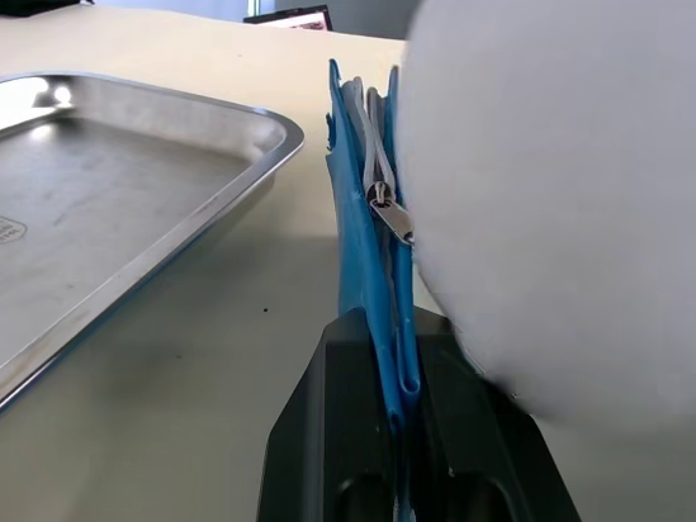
closer to camera (the point at (x=263, y=210) vs the point at (x=630, y=95)):
the point at (x=630, y=95)
farther of the blue surgical instrument pack at (x=374, y=260) and the point at (x=135, y=127):
the point at (x=135, y=127)
the point at (x=536, y=120) distance to camera:
7 centimetres
the point at (x=398, y=343) depth estimate:
7 centimetres
the point at (x=545, y=8) range from camera:
7 centimetres
